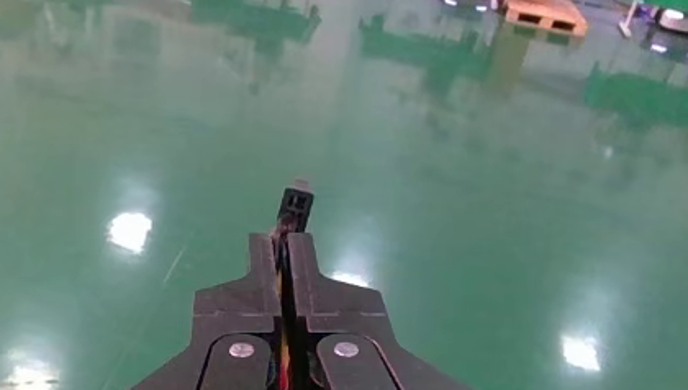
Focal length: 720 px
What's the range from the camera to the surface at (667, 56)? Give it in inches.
Estimated at 235.2in.

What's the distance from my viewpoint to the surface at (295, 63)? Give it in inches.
I'd say 163.1in.

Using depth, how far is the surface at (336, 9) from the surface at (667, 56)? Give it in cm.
259.3cm or so.

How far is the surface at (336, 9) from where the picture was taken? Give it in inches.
That's 212.7in.

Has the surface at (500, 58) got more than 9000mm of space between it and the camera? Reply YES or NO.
NO.

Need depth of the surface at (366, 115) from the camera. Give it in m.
Maybe 3.654m.

